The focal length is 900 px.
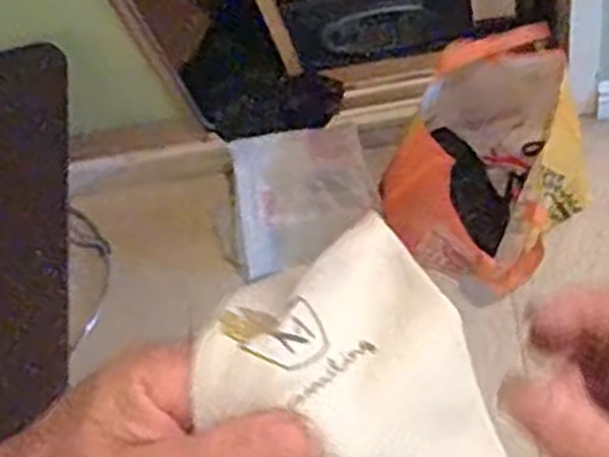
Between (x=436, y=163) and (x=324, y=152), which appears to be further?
(x=324, y=152)

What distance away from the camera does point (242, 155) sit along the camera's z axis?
1485mm

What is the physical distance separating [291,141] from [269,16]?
0.683ft

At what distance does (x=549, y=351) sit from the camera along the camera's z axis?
0.39 m

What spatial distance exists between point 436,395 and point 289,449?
0.183 feet

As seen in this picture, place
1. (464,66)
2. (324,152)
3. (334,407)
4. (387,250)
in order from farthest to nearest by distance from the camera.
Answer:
(324,152) > (464,66) > (387,250) > (334,407)

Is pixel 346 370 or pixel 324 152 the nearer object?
pixel 346 370

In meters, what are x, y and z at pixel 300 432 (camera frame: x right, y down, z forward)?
(-0.001, 0.066, 0.304)

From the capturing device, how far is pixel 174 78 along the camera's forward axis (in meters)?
1.52

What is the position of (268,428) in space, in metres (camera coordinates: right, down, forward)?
(-0.011, 0.065, 0.309)

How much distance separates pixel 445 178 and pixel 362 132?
27.3 cm

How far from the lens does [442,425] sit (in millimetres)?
325

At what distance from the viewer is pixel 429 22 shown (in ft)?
4.84

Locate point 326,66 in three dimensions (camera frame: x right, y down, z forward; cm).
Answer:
(3.7, -27.7, 152.3)

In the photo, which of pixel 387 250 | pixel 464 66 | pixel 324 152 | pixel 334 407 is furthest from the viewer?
pixel 324 152

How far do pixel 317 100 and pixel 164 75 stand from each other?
0.26 meters

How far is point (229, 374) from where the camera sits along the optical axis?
1.033ft

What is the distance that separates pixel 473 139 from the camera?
4.901 feet

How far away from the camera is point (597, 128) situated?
1.51 meters

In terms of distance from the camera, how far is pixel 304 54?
1508 millimetres

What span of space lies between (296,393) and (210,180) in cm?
132.9

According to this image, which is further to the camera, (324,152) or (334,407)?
(324,152)

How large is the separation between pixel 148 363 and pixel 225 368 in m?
0.03
